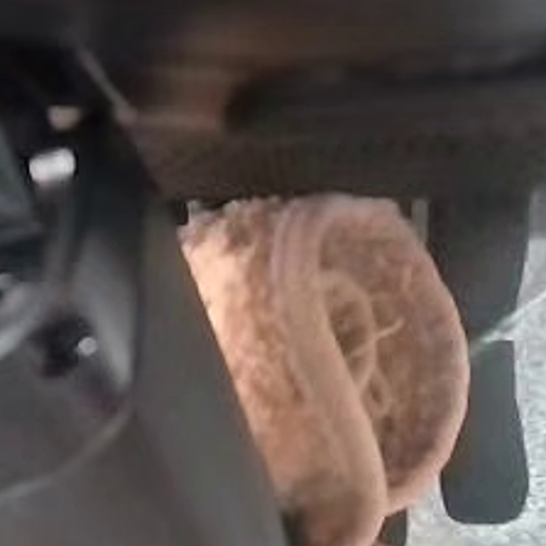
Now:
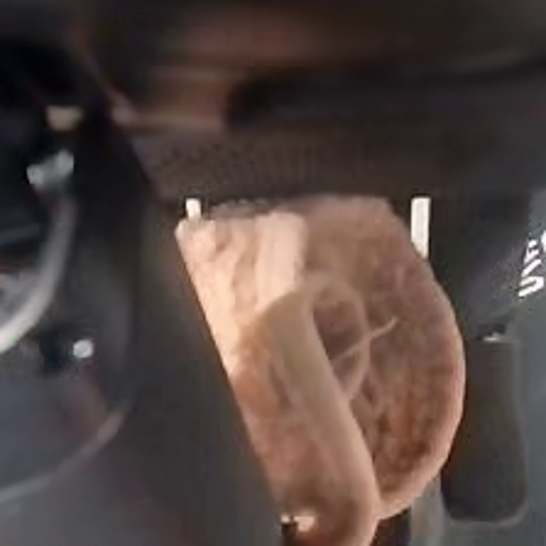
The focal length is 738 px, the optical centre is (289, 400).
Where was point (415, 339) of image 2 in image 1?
moved
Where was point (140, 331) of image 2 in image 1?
on the gripper
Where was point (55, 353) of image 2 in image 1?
on the gripper
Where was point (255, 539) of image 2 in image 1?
on the gripper
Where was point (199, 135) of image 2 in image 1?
on the gripper
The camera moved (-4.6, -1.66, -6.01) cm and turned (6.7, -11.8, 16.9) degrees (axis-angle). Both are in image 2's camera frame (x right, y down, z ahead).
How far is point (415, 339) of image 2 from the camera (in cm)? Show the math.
In image 1: it moved, so can't triangulate
Estimated depth ≈ 9.9 cm
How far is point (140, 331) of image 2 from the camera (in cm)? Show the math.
In image 1: it moves with the camera, so can't triangulate
Estimated depth ≈ 6.2 cm
